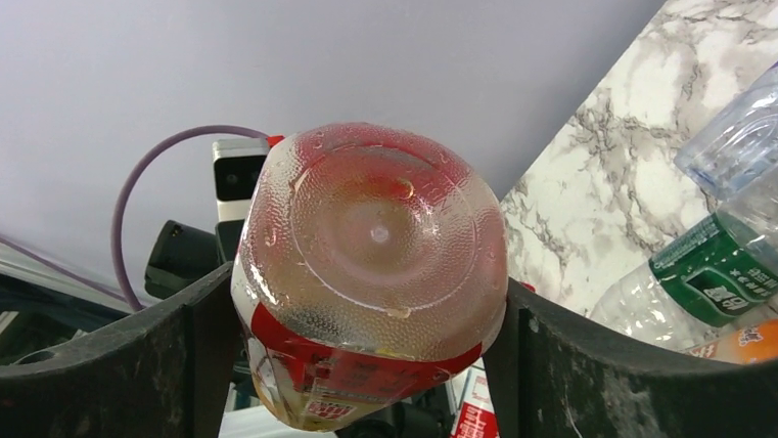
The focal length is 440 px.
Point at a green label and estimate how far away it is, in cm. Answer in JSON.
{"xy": [710, 274], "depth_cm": 29.0}
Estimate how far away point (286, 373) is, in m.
0.117
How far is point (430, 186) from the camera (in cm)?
12.6
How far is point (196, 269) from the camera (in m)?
0.366
